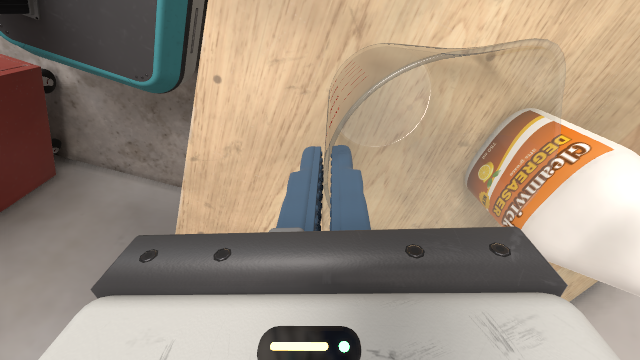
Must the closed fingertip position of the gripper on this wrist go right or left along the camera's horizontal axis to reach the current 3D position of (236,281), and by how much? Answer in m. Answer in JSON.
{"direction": "left", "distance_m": 0.025}

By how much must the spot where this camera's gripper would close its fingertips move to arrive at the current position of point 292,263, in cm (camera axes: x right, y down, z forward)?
(-1.1, 3.3, -9.5)

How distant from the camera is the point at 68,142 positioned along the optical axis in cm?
121.4

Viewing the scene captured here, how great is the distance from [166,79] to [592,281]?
1.136 m

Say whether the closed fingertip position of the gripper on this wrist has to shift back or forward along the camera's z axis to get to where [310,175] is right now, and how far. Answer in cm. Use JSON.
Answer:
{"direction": "back", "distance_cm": 3.4}

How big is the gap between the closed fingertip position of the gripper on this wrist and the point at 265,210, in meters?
0.192

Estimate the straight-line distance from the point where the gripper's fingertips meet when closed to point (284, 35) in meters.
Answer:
0.137

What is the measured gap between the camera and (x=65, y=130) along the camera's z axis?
3.885 ft

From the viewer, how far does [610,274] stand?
0.582 ft

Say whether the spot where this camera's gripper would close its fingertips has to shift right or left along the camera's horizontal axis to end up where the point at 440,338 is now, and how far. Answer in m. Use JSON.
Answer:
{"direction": "right", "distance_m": 0.018}

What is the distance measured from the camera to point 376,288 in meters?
0.062

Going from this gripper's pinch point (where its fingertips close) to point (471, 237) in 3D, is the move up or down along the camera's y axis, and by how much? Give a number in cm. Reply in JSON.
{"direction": "down", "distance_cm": 2.7}

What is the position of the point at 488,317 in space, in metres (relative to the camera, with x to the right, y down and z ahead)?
(0.033, 0.027, 0.053)

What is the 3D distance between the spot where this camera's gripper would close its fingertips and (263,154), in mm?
147

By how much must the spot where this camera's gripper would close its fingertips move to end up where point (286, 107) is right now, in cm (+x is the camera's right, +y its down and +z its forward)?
(-3.7, -6.0, 10.4)

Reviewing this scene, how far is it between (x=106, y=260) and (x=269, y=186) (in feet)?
3.163

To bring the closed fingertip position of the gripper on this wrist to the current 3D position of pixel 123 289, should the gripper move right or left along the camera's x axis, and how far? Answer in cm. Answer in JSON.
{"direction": "left", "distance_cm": 5.2}

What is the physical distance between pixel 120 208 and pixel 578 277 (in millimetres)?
1430

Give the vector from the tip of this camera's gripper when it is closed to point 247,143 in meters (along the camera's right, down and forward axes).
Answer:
(-0.081, -0.027, 0.123)

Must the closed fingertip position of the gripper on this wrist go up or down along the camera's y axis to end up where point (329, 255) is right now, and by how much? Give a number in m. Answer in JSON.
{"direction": "down", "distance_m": 0.031}
